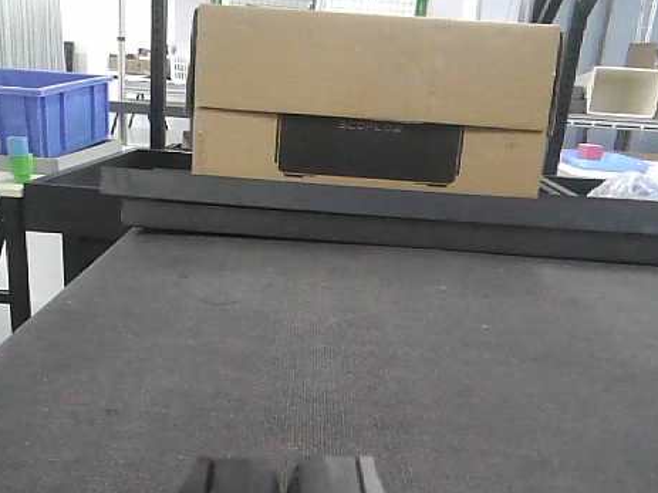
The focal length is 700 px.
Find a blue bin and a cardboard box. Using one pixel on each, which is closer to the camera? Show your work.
Blue bin: pixel (57, 108), depth ≈ 148.4 cm
Cardboard box: pixel (294, 101), depth ≈ 89.2 cm
Compare the depths: 89.2 < 148.4
Closer to the camera: cardboard box
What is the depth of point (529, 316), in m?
0.69
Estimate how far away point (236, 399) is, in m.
0.50
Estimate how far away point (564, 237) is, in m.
0.91
